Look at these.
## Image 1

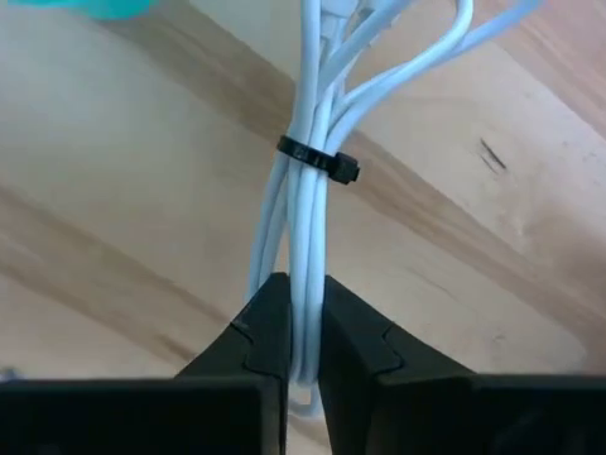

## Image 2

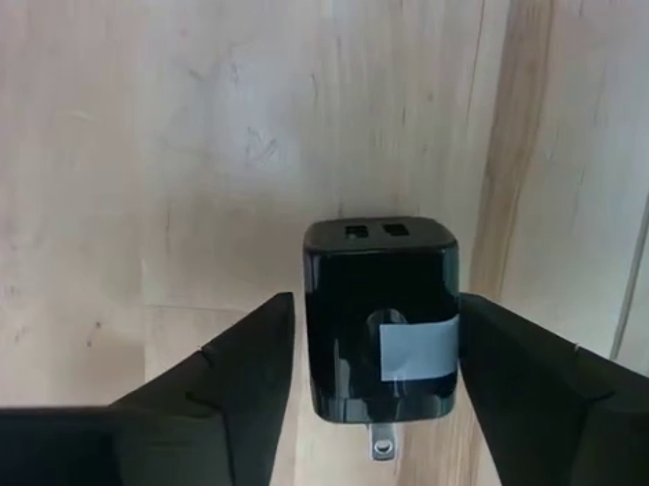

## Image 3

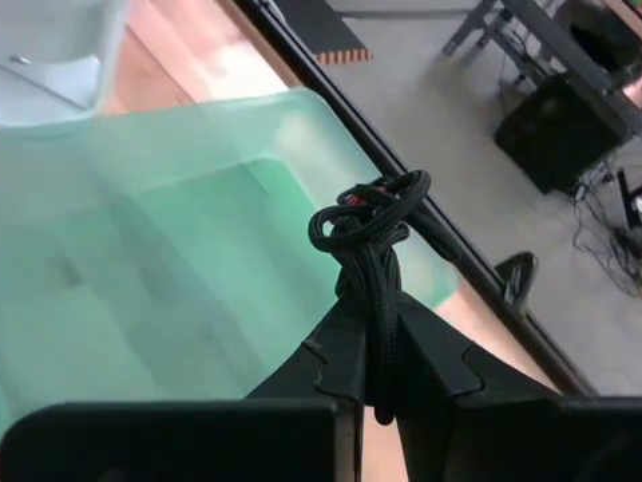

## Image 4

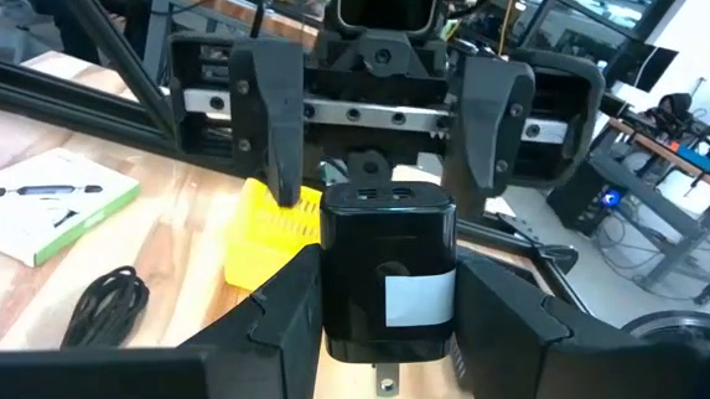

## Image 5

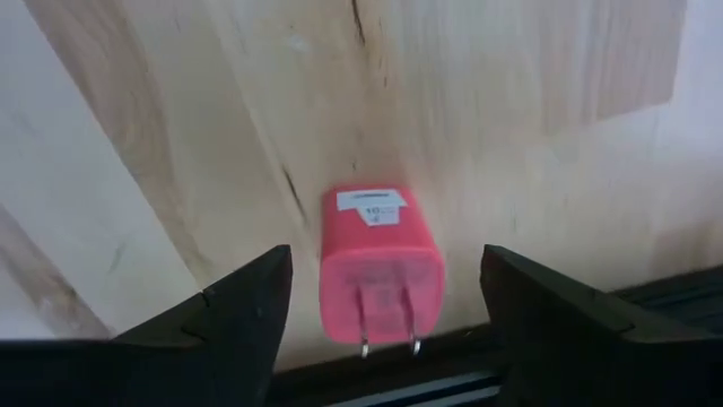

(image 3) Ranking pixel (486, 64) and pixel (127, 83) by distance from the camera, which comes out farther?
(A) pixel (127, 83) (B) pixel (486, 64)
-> (B)
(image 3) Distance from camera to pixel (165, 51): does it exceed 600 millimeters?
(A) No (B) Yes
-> (A)
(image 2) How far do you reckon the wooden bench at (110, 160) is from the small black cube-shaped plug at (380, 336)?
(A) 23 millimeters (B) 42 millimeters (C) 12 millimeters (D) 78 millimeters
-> (D)
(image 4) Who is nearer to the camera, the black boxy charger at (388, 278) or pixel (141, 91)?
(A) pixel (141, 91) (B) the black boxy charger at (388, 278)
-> (B)
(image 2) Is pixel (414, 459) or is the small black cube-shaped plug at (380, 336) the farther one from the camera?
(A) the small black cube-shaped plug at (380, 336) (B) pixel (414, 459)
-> (B)
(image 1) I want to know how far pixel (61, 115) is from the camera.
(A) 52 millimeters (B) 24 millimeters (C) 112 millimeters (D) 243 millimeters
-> (C)
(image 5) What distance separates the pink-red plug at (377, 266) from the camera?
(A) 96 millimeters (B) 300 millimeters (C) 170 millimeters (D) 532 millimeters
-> (A)
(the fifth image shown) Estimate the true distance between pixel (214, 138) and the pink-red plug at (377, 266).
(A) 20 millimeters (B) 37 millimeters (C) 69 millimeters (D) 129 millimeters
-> (C)
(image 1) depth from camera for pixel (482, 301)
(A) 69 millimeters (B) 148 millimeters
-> (B)
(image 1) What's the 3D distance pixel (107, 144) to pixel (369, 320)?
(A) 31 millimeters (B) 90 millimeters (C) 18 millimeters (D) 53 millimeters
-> (B)
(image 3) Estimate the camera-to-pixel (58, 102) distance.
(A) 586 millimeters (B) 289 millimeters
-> (B)
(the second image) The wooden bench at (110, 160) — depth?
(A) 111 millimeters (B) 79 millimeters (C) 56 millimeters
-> (A)
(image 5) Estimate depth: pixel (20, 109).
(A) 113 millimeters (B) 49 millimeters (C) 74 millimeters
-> (A)
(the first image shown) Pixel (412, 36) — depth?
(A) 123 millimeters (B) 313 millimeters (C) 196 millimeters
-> (A)
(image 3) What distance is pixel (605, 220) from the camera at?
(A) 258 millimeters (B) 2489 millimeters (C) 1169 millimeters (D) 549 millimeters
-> (B)
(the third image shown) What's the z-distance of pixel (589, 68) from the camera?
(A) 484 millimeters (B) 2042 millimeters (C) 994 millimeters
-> (B)
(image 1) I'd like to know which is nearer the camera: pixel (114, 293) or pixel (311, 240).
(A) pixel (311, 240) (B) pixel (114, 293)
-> (A)
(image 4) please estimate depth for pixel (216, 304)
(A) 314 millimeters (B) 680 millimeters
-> (A)
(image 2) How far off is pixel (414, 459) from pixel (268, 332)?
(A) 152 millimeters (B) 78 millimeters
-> (B)
